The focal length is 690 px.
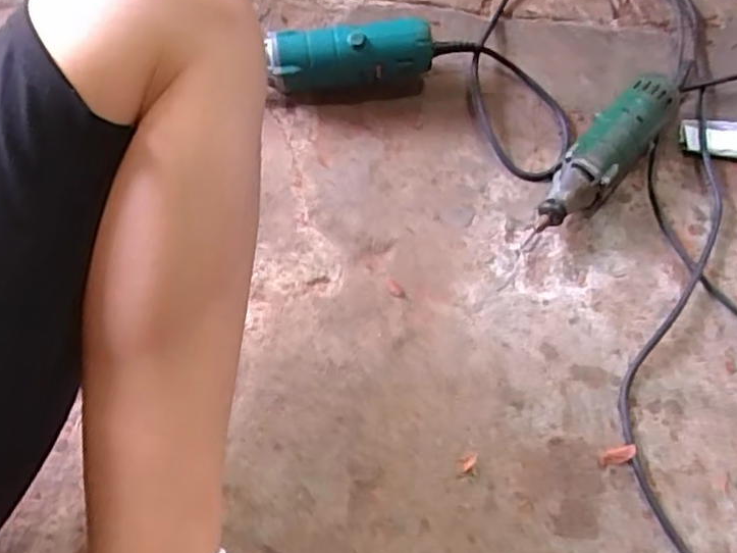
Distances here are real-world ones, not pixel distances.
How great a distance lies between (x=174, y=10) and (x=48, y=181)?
0.110 metres

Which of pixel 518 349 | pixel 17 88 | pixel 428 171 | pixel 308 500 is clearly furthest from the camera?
pixel 428 171

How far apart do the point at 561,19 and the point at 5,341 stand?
0.598m

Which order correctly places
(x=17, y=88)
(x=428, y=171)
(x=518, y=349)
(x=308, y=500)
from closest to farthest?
(x=17, y=88) < (x=308, y=500) < (x=518, y=349) < (x=428, y=171)

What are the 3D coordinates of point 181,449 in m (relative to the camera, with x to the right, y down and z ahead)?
(-0.095, 0.088, 0.362)

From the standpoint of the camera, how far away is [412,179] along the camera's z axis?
0.636 m

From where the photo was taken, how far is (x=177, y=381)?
1.183ft

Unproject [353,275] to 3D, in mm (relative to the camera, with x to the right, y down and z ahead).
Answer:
(-12, -1, 579)

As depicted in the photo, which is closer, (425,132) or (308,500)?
(308,500)

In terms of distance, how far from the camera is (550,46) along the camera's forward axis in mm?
688

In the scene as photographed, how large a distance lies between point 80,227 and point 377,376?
0.844 feet

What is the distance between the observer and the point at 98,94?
1.160ft

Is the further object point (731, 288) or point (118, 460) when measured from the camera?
point (731, 288)

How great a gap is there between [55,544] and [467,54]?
21.05 inches

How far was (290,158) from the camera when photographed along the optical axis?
2.103ft

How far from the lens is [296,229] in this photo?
60.0 centimetres

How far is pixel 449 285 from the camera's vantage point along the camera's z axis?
576mm

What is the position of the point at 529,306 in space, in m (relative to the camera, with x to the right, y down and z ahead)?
(0.135, 0.025, 0.567)

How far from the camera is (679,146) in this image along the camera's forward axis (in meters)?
0.641

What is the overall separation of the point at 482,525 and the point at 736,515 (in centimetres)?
18.3

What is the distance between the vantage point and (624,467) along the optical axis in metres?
0.493

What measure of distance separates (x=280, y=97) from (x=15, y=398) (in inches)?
15.90

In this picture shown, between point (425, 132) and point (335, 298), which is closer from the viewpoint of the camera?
point (335, 298)
